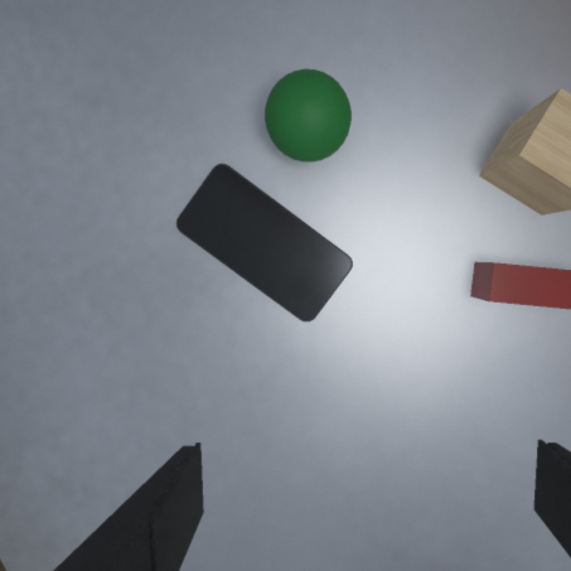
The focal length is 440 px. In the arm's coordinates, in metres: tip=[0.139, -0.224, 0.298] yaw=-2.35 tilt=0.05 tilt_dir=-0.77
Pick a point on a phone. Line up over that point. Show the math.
Phone: at (264, 242)
Spot straight below the gripper: (333, 310)
Offset right in the image ≈ -0.058 m
Offset up in the image ≈ 0.059 m
Image right, in the arm's axes = (cos(yaw), sin(yaw)) = (cos(-2.35), sin(-2.35)) = (-0.703, -0.711)
Image up, in the arm's axes = (-sin(yaw), cos(yaw)) = (0.711, -0.703)
Move = offset right · image right + offset up · image up = -0.058 · (-0.703, -0.711) + 0.059 · (0.711, -0.703) = (0.083, 0.000) m
Target = tip + move = (0.139, -0.224) + (0.083, 0.000) = (0.222, -0.224) m
Length of the move = √(0.083² + 0.000²) = 0.083 m
Lined up to begin with (within 0.02 m)? 0.083 ≥ 0.02, so no
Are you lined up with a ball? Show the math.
Ball: at (308, 115)
Spot straight below the gripper: (333, 310)
Offset right in the image ≈ -0.019 m
Offset up in the image ≈ 0.146 m
Image right, in the arm's axes = (cos(yaw), sin(yaw)) = (cos(-2.35), sin(-2.35)) = (-0.703, -0.711)
Image up, in the arm's axes = (-sin(yaw), cos(yaw)) = (0.711, -0.703)
Move = offset right · image right + offset up · image up = -0.019 · (-0.703, -0.711) + 0.146 · (0.711, -0.703) = (0.117, -0.089) m
Target = tip + move = (0.139, -0.224) + (0.117, -0.089) = (0.256, -0.313) m
Length of the move = √(0.117² + (-0.089)²) = 0.147 m
Lined up (within 0.02 m)? 0.147 ≥ 0.02, so no
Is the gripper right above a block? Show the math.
Block: at (533, 286)
Spot straight below the gripper: (333, 310)
Offset right in the image ≈ 0.154 m
Offset up in the image ≈ 0.023 m
Image right, in the arm's axes = (cos(yaw), sin(yaw)) = (cos(-2.35), sin(-2.35)) = (-0.703, -0.711)
Image up, in the arm's axes = (-sin(yaw), cos(yaw)) = (0.711, -0.703)
Move = offset right · image right + offset up · image up = 0.154 · (-0.703, -0.711) + 0.023 · (0.711, -0.703) = (-0.092, -0.126) m
Target = tip + move = (0.139, -0.224) + (-0.092, -0.126) = (0.047, -0.350) m
Length of the move = √((-0.092)² + (-0.126)²) = 0.156 m
Lined up (within 0.02 m)? 0.156 ≥ 0.02, so no
